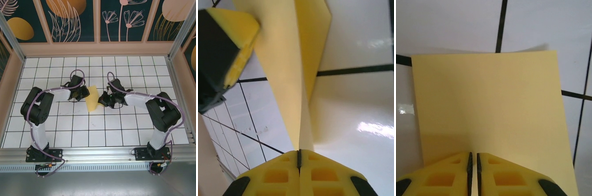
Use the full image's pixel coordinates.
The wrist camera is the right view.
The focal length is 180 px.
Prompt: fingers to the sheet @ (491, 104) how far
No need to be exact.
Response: Close to 0.03 meters.

